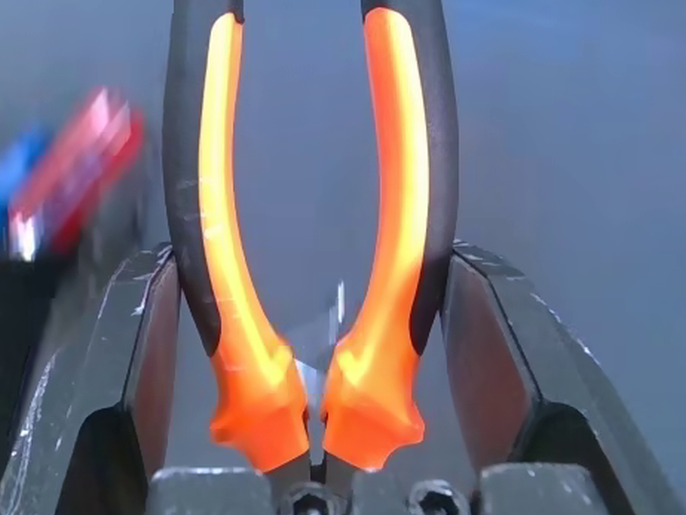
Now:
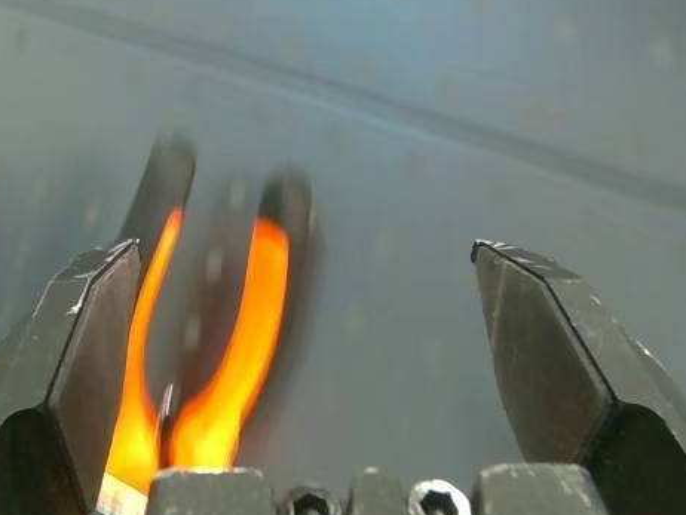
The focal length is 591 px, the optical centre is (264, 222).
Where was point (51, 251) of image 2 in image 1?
hidden
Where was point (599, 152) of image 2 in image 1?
out of view
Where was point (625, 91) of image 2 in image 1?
out of view
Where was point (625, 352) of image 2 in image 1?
on the gripper
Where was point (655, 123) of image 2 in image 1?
out of view
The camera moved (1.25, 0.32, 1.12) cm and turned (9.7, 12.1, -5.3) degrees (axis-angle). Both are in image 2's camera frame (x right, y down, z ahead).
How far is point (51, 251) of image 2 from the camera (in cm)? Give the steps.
Match in image 1: hidden, so can't triangulate
Estimated depth ≈ 21.7 cm
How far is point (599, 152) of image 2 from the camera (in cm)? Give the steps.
Match in image 1: out of view, so can't triangulate
Estimated depth ≈ 16.4 cm
